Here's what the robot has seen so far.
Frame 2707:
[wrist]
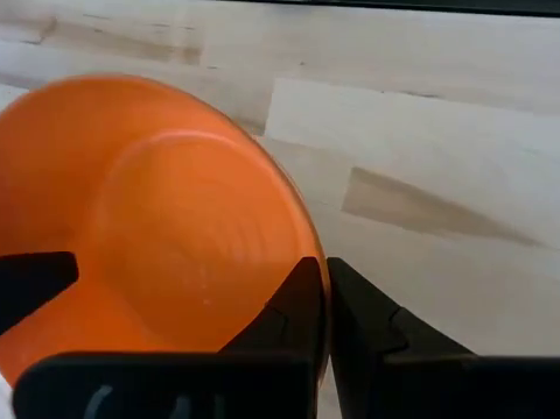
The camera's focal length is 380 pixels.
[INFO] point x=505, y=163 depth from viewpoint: 21 centimetres.
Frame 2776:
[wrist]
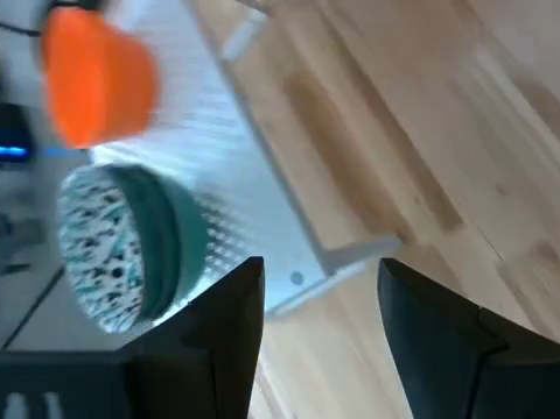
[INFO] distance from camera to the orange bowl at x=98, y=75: 30 centimetres.
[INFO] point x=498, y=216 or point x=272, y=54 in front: Point x=498, y=216.
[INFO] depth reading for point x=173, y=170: 34 centimetres.
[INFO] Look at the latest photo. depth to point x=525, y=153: 28 centimetres.
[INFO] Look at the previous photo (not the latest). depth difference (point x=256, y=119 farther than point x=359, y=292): 20 centimetres.
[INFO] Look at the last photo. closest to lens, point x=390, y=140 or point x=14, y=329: Point x=390, y=140.
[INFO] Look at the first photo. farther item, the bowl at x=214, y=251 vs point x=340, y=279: The bowl at x=214, y=251.
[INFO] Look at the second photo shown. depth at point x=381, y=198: 36 centimetres.
